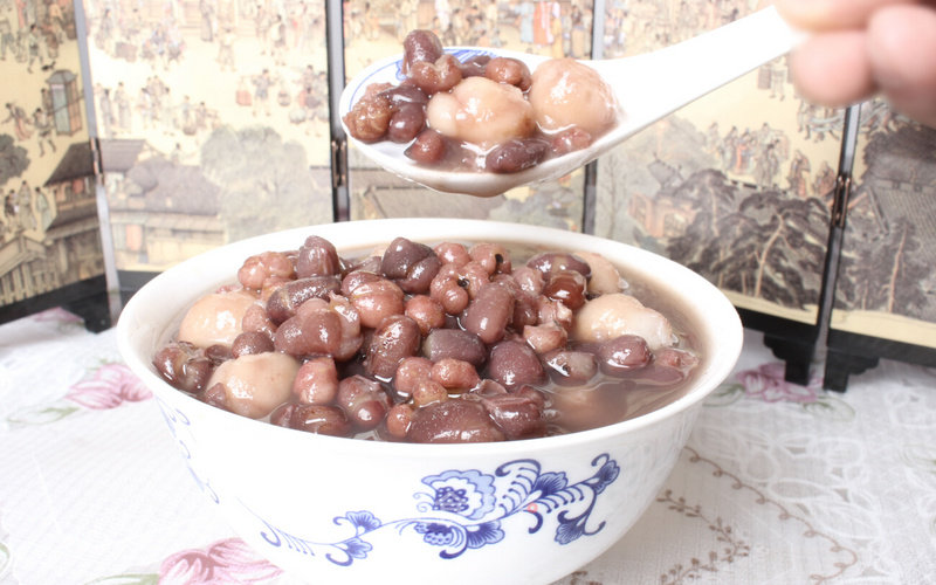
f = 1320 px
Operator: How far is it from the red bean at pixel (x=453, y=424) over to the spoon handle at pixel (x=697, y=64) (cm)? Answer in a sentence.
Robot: The real-world distance between the red bean at pixel (x=453, y=424) and the spoon handle at pixel (x=697, y=64) is approximately 9.5cm.
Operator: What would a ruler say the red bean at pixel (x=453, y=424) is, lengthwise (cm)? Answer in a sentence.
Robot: A ruler laid along the red bean at pixel (x=453, y=424) would read about 1.4cm.
